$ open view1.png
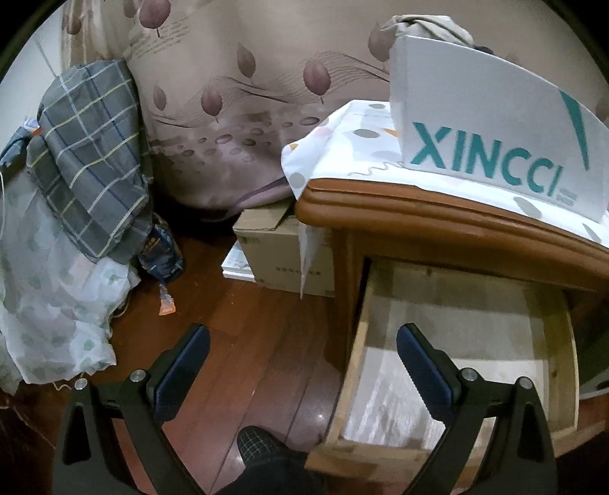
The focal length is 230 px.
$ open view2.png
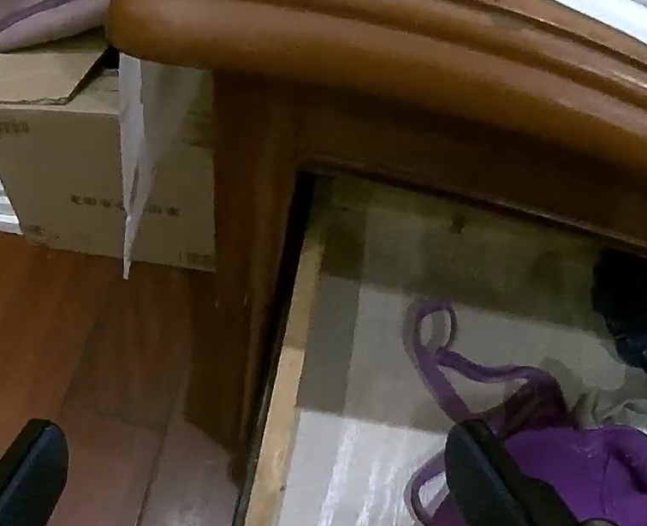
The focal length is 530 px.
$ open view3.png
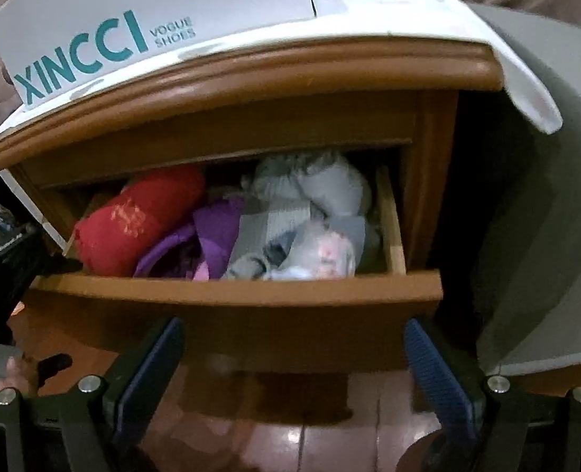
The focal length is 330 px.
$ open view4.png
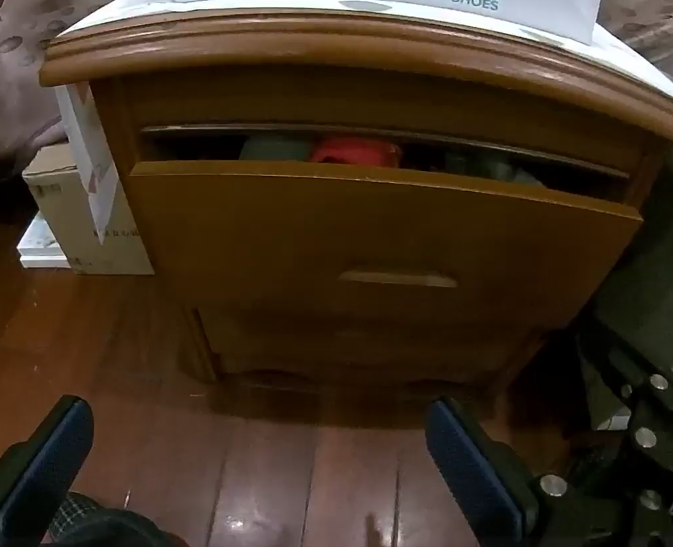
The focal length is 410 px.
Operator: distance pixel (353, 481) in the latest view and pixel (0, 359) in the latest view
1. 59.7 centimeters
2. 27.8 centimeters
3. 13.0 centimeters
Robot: 1. 59.7 centimeters
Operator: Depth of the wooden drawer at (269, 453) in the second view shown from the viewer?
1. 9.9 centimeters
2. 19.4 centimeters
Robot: 2. 19.4 centimeters
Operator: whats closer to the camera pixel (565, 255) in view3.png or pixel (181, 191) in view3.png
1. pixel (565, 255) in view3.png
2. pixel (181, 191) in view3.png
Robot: 1. pixel (565, 255) in view3.png
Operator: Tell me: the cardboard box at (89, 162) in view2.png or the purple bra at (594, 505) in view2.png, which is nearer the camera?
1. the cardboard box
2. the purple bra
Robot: 2. the purple bra
